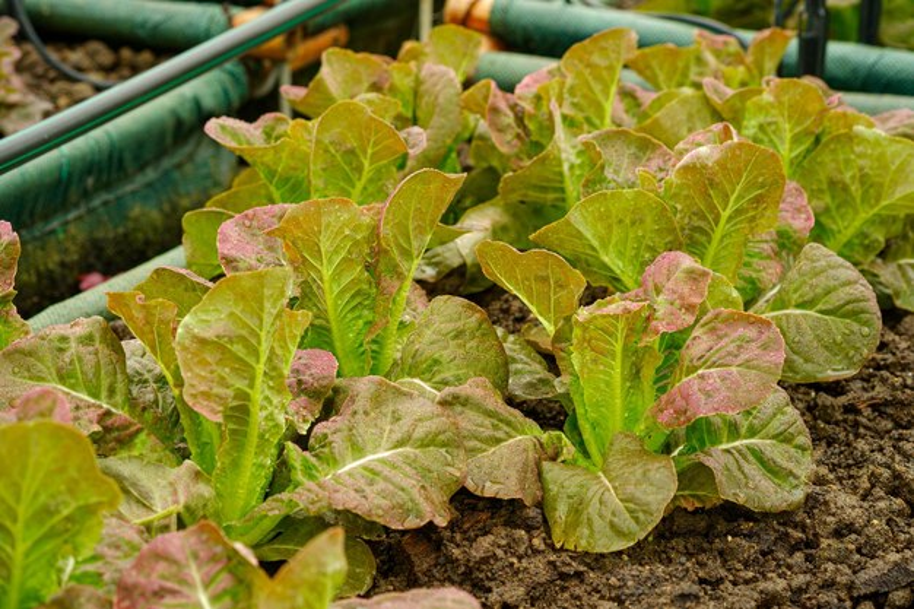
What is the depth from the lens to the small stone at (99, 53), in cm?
283.8
